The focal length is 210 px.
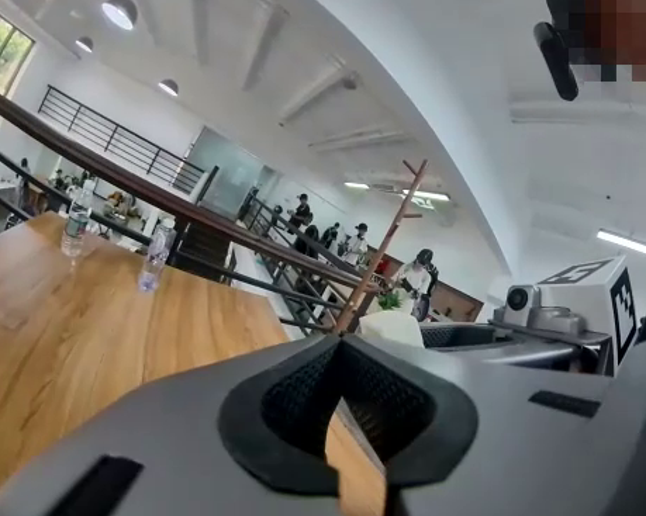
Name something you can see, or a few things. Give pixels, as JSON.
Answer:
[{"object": "food", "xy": [393, 328]}]

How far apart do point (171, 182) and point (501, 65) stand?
6792 mm

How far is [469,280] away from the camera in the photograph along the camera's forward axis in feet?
12.14

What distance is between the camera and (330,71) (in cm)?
266.6

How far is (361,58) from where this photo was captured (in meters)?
0.87

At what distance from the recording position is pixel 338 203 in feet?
18.76

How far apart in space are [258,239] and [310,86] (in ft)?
12.97

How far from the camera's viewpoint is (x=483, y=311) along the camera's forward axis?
3360mm

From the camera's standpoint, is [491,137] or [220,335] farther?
[491,137]

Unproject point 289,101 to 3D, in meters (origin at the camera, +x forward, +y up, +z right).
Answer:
(4.161, 3.605, -0.865)

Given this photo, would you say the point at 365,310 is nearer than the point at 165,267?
No

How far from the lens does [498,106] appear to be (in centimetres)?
143.6

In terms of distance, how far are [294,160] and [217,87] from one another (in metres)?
2.83

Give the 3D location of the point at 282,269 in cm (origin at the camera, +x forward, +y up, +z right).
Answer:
(289.8, -15.7, -55.6)

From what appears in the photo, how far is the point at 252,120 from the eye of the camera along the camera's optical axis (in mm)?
4798

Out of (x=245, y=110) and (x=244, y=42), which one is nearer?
(x=244, y=42)

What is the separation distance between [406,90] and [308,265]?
1193 mm

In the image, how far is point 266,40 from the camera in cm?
250.5
